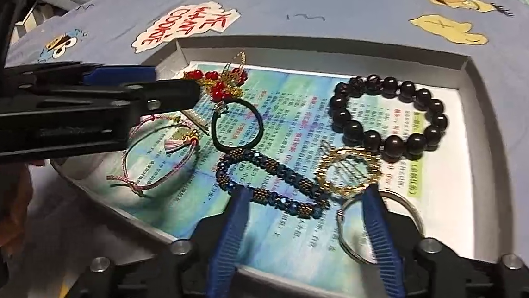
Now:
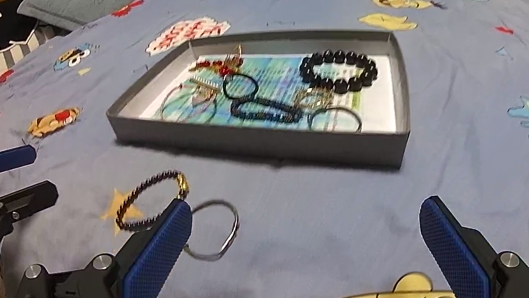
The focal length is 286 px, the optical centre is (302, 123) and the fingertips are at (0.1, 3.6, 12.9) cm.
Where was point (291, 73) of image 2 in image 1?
[315, 108]
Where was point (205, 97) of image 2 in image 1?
[184, 139]
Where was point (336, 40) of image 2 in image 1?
[386, 58]
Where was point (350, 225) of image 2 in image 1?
out of view
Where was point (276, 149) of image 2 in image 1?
[277, 278]
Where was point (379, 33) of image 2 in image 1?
[449, 55]
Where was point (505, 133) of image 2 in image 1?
out of view
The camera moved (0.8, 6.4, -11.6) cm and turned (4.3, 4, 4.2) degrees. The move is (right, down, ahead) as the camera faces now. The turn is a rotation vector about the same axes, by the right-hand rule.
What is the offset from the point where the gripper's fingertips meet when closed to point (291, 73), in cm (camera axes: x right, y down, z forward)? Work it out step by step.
Same point in image 1: (315, 108)
Lens distortion: small
With the camera's turn undone = (315, 108) rotated by (-4.3, -4, -4.2) degrees = (295, 129)
Parallax in y = 129 - 73 = 56 px
Pixels from centre = 129 - 123 = 6 px
Depth = (focal length * move down - pixels from centre * move ahead) / parallax = (286 * 6.4 - 6 * (-11.6)) / 56 = (1830.4 - (-69.6)) / 56 = 1900 / 56 = 33.9 cm
Right of the camera = (x - centre x) * depth / focal length = (291 - 302) * 33.9 / 286 = -1.3 cm
Down from the camera = (y - centre y) * depth / focal length = (73 - 123) * 33.9 / 286 = -5.9 cm
From the fingertips = (right, down, depth) - fingertips = (-1.3, -5.9, 33.9) - (0.1, 3.6, 12.9) = (-1.4, -9.5, 21.0) cm
Between the fingers? no
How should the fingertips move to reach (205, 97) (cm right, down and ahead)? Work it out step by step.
Same point in image 1: (184, 139)
Lens distortion: small
With the camera's turn undone = (184, 139) rotated by (-4.3, -4, -4.2) degrees = (161, 171)
Parallax in y = 171 - 97 = 74 px
Pixels from centre = 171 - 123 = 48 px
Depth = (focal length * move down - pixels from centre * move ahead) / parallax = (286 * 6.4 - 48 * (-11.6)) / 74 = (1830.4 - (-556.8)) / 74 = 2387.2 / 74 = 32.3 cm
Right of the camera ~ -11.5 cm
Down from the camera ~ -3.0 cm
From the fingertips = (right, down, depth) - fingertips = (-11.5, -3.0, 32.3) - (0.1, 3.6, 12.9) = (-11.6, -6.6, 19.4) cm
Between the fingers? no
